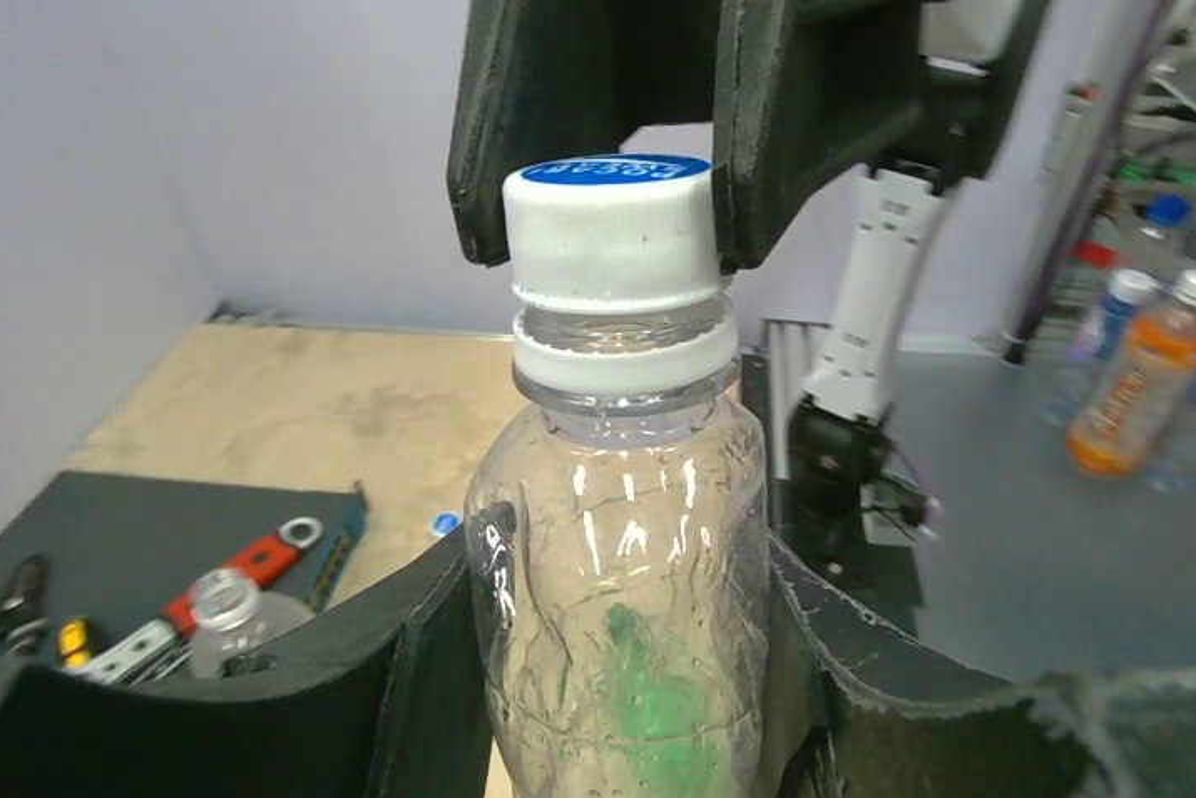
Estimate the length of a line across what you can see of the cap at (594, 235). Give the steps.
Real size ≈ 2.5 cm
Edge pixels: (510, 244), (713, 224)
Size in the image = √((713 − 510)² + (244 − 224)²) = 204 px
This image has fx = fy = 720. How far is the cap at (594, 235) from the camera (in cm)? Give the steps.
Depth = focal length × real size / size in the image = 720 × 2.5 / 204 = 8.8 cm
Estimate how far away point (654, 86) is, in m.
0.14
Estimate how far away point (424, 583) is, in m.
0.10
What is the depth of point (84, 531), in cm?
62.2
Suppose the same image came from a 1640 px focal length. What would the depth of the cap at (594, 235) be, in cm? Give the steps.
Depth = focal length × real size / size in the image = 1640 × 2.5 / 204 = 20.1 cm
